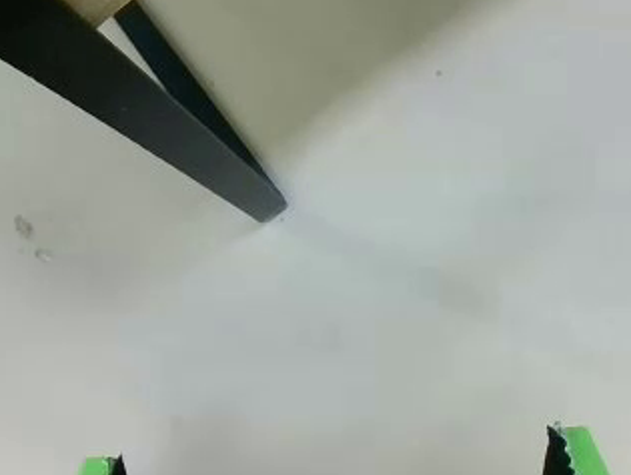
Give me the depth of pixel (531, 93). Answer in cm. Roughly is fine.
24 cm
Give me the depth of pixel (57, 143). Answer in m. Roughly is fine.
0.26 m
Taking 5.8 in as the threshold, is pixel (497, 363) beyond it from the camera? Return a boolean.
true
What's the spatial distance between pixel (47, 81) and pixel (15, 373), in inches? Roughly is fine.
7 in
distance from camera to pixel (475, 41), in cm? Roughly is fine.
24 cm
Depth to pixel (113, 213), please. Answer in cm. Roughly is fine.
25 cm
